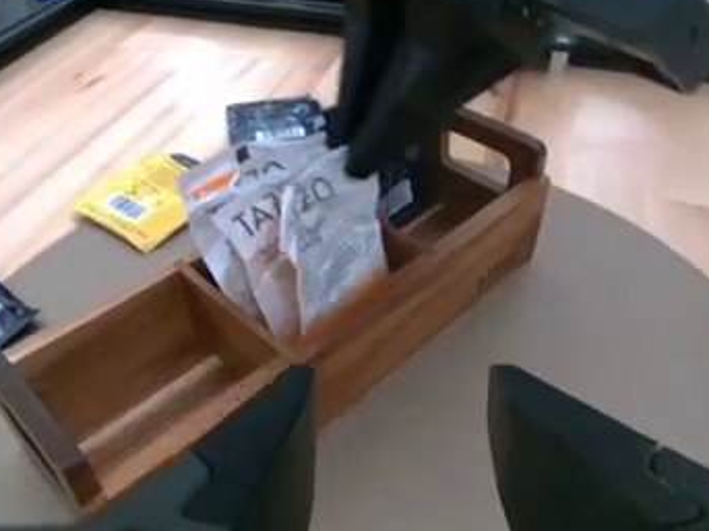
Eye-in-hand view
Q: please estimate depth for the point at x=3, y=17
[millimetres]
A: Estimated at 2753 millimetres.
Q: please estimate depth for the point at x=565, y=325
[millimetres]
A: Estimated at 311 millimetres.
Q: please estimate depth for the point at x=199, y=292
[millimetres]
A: Estimated at 262 millimetres.
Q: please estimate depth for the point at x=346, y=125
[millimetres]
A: Estimated at 261 millimetres.
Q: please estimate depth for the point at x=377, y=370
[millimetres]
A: Estimated at 279 millimetres.
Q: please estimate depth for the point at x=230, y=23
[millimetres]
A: Estimated at 586 millimetres.
